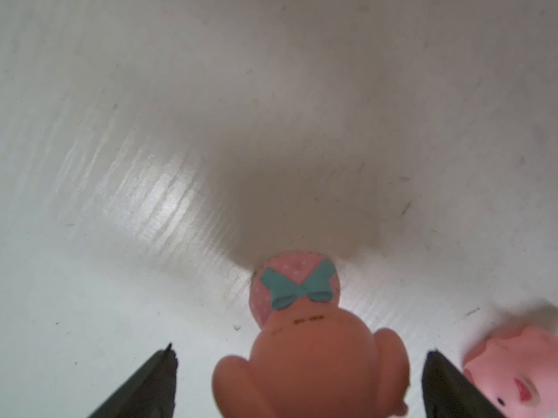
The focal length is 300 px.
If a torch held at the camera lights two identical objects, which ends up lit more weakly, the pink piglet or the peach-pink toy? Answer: the pink piglet
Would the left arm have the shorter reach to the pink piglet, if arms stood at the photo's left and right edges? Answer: no
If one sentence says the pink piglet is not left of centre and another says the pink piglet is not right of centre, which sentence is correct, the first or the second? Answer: the first
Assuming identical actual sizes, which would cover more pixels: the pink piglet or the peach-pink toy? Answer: the peach-pink toy
